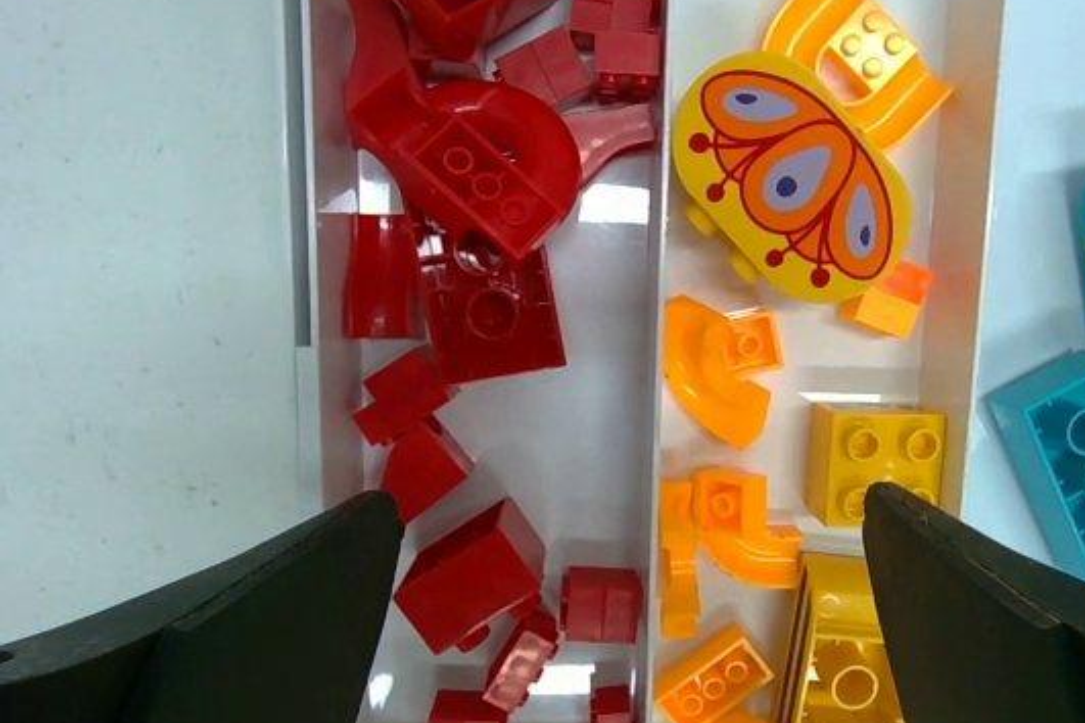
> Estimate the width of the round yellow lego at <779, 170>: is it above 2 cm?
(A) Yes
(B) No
A
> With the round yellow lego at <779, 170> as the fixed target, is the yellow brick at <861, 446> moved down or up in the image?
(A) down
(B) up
B
